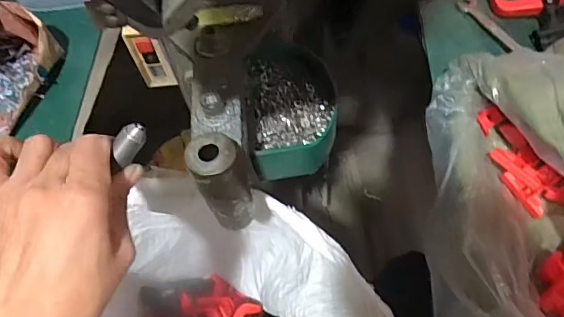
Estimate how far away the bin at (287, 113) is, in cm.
49.7
